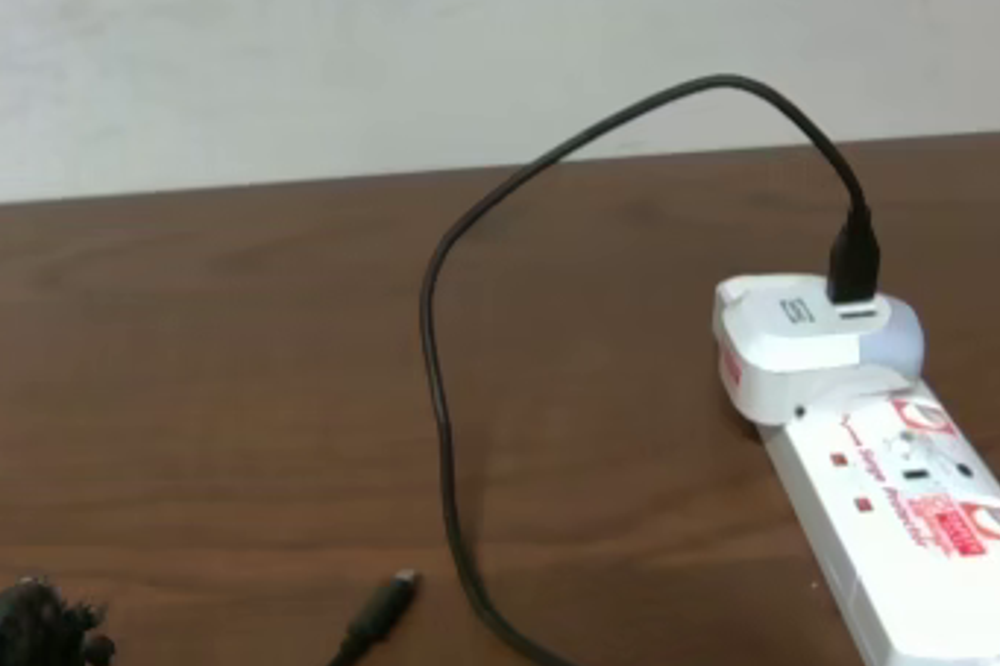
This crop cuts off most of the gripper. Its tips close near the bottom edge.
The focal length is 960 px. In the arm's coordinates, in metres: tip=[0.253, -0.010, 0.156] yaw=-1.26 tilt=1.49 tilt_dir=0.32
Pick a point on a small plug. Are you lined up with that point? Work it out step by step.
Small plug: at (376, 617)
Where the gripper would land if lowered vertically: below the picture
Error right in the picture ~ -0.056 m
Error up in the picture ~ 0.150 m
Picture right, in the arm's axes = (cos(yaw), sin(yaw)) = (cos(-1.26), sin(-1.26)) = (0.306, -0.952)
Picture up, in the arm's axes = (-sin(yaw), cos(yaw)) = (0.952, 0.306)
Move = error right * picture right + error up * picture up = -0.056 * (0.306, -0.952) + 0.150 * (0.952, 0.306) = (0.126, 0.099) m
New position = tip + move = (0.253, -0.010) + (0.126, 0.099) = (0.379, 0.089) m
Length of the move = sqrt(0.126**2 + 0.099**2) = 0.160 m
Lined up (within 0.02 m)? 0.160 >= 0.02, so no
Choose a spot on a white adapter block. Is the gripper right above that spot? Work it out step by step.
White adapter block: at (793, 341)
Where the gripper would land if lowered vertically: below the picture
Error right in the picture ~ 0.088 m
Error up in the picture ~ 0.223 m
Picture right, in the arm's axes = (cos(yaw), sin(yaw)) = (cos(-1.26), sin(-1.26)) = (0.306, -0.952)
Picture up, in the arm's axes = (-sin(yaw), cos(yaw)) = (0.952, 0.306)
Move = error right * picture right + error up * picture up = 0.088 * (0.306, -0.952) + 0.223 * (0.952, 0.306) = (0.239, -0.016) m
New position = tip + move = (0.253, -0.010) + (0.239, -0.016) = (0.492, -0.026) m
Length of the move = sqrt(0.239**2 + (-0.016)**2) = 0.240 m
Lined up (within 0.02 m)? 0.240 >= 0.02, so no
